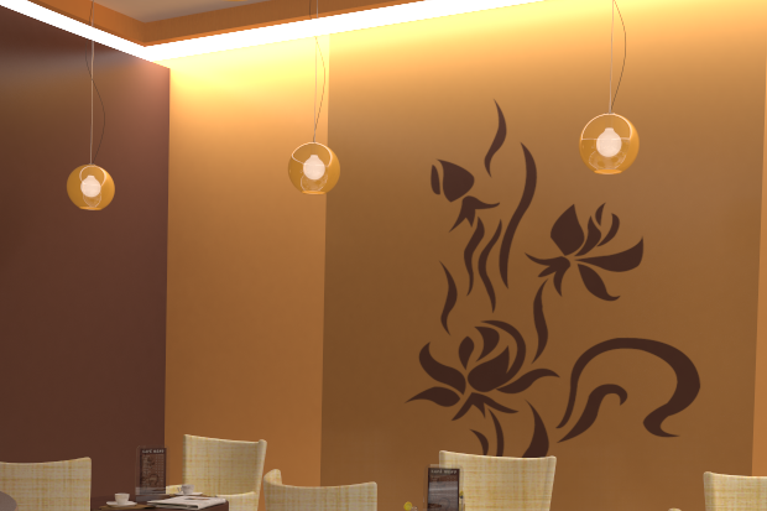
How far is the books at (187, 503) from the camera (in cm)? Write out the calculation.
Opposite edges: (146, 503), (227, 502)
Real size ≈ 47.1 cm
Size in the image = √((227 − 146)² + (503 − 502)²) = 81 px
Focal length ≈ 1100 px
Depth = focal length × real size ÷ size in the image = 1100 × 47.1 ÷ 81 = 639.6 cm
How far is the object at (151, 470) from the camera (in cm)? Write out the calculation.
Opposite edges: (151, 447), (150, 500)
Real size ≈ 31.2 cm
Size in the image = √((151 − 150)² + (500 − 447)²) = 53 px
Depth = focal length × real size ÷ size in the image = 1100 × 31.2 ÷ 53 = 647.5 cm
